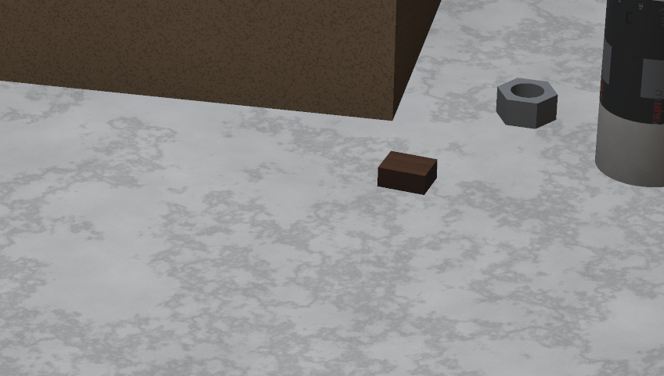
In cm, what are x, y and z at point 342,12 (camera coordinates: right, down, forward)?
(0.6, -10.3, 142.5)

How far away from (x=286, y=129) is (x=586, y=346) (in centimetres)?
28.8

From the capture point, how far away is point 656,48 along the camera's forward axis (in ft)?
4.398

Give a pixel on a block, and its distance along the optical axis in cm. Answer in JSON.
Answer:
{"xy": [407, 172], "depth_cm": 136.5}

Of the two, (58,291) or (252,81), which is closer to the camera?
(58,291)

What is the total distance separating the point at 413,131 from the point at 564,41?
0.547 ft

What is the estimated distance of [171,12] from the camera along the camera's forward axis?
56.97 inches

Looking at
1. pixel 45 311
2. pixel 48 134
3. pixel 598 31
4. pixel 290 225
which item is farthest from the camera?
pixel 598 31

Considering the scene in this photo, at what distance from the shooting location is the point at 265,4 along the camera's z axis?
1.432m

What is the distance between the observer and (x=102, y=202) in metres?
1.353

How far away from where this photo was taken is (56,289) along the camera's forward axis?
1267 mm

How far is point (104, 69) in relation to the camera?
147.4cm

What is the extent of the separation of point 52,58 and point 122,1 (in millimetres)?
61

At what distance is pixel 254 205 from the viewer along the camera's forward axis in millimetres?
1353

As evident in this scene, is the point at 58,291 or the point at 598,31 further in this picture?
the point at 598,31

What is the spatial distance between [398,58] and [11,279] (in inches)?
11.69

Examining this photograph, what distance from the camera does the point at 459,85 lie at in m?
1.496

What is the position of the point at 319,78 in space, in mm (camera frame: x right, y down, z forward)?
(-8, -65, 1448)
